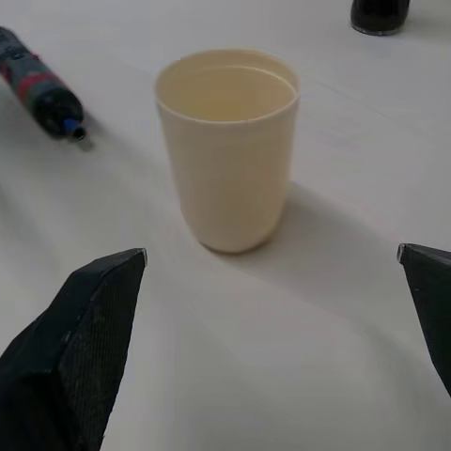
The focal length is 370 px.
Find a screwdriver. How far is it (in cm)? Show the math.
Location: (29, 79)
Edge pixels: (17, 97), (50, 69)
Apparent size = √((50 - 17)² + (97 - 69)²) = 43 px
Real size ≈ 3.2 cm
Distance = focal length × real size / apparent size = 370 × 3.2 / 43 = 27.5 cm
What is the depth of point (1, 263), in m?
0.20
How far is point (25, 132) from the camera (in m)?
0.28
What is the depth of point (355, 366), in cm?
15.0
